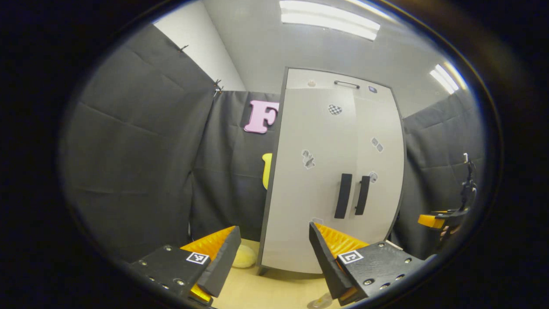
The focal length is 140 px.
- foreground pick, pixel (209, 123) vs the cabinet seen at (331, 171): cabinet seen at (331, 171)
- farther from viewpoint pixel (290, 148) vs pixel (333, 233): pixel (290, 148)
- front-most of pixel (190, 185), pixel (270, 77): pixel (190, 185)
